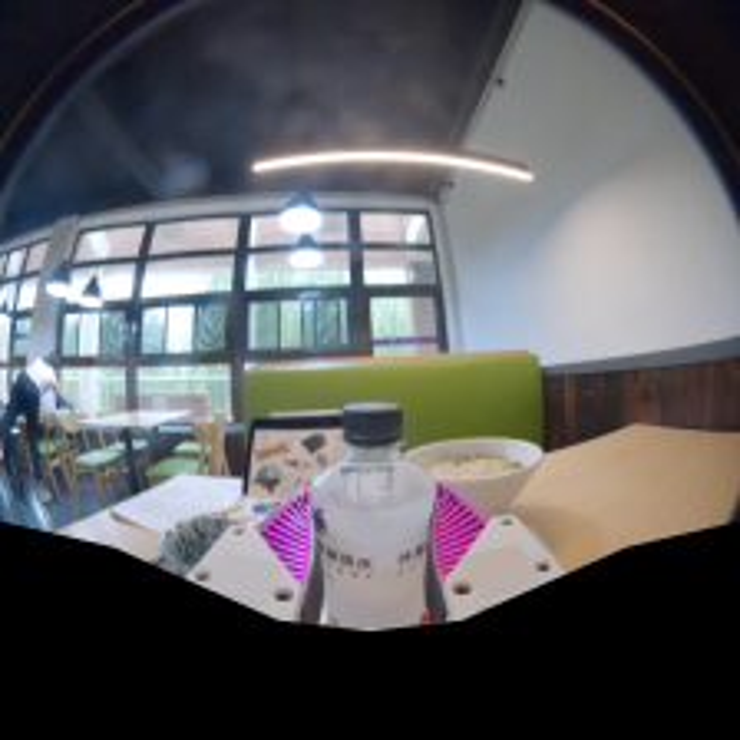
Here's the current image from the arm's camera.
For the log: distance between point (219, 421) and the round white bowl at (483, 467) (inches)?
about 88.6 inches
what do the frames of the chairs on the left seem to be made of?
light-coloured wood
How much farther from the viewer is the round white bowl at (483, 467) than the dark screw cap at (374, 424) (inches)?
about 10.6 inches
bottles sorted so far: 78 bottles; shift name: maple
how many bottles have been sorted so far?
78 bottles have been sorted so far.
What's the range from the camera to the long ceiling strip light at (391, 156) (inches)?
about 36.4 inches
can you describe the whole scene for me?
it looks like a casual eatery with big gridded windows, hanging lamps and a green bench seat. a clear bottle is held between the gripper's fingers up front, with a bowl of food and some papers on the tables behind it. someone is leaning over near the tables and chairs on the left.
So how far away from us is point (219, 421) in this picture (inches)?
about 83.0 inches
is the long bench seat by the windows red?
no, it's green
